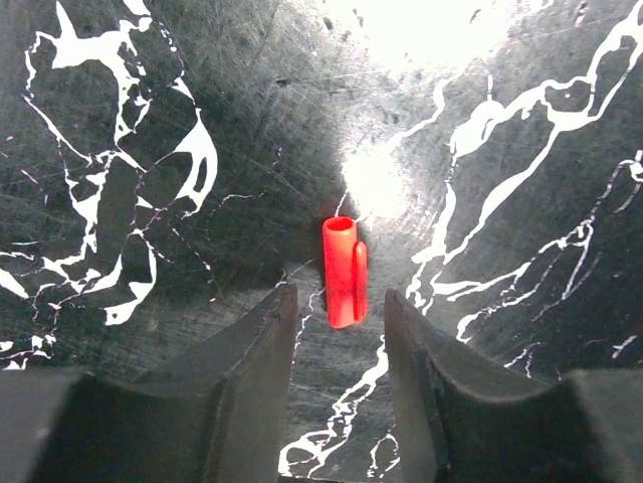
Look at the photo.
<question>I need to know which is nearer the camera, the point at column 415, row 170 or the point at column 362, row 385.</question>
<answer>the point at column 415, row 170</answer>
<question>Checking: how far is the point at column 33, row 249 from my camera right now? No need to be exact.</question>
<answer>around 13 cm</answer>
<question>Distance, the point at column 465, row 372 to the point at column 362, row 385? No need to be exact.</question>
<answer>around 12 cm</answer>
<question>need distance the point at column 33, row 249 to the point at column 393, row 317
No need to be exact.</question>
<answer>around 11 cm</answer>
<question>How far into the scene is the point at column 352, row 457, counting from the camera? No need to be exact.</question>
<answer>around 22 cm</answer>
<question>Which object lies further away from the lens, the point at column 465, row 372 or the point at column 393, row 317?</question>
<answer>the point at column 393, row 317</answer>
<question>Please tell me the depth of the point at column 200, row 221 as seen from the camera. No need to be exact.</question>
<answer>around 14 cm</answer>
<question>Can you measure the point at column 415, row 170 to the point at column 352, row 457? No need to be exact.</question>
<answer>around 15 cm</answer>
